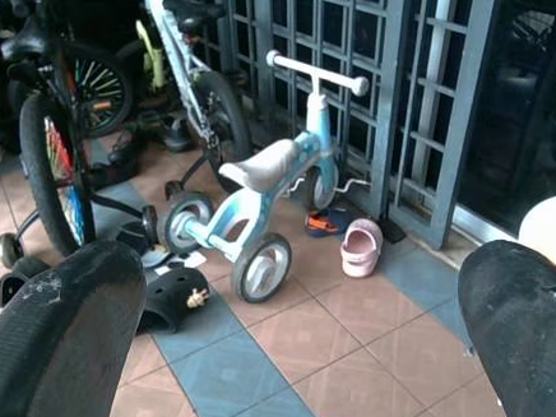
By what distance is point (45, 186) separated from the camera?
3.582 feet

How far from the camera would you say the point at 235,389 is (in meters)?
1.004

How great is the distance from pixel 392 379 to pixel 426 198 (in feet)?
1.553

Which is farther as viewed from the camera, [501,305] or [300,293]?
[300,293]

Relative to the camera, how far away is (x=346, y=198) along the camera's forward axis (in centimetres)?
143.3

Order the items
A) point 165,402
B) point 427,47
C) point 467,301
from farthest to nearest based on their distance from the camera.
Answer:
point 427,47 > point 165,402 > point 467,301

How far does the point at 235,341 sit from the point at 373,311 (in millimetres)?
313

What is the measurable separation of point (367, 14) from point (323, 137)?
30.6 cm

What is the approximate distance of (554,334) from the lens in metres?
0.072

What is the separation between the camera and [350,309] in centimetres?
116.2

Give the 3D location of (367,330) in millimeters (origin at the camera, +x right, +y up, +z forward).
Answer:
(194, -265, 1108)

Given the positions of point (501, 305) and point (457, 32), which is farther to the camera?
point (457, 32)

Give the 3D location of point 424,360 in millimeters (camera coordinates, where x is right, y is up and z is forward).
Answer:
(298, -309, 1040)

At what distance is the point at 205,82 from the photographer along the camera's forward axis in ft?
4.814

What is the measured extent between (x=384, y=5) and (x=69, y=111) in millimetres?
821

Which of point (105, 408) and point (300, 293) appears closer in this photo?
point (105, 408)

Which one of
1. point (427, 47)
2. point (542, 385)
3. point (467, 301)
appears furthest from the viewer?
point (427, 47)

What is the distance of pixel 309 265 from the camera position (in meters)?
1.289

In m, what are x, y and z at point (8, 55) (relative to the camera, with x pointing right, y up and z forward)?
(-0.641, 0.363, 1.244)

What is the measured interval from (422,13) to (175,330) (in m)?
0.876

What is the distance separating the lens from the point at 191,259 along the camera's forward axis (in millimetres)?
1314

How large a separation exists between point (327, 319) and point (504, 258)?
1.078 m

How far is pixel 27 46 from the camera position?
1243mm
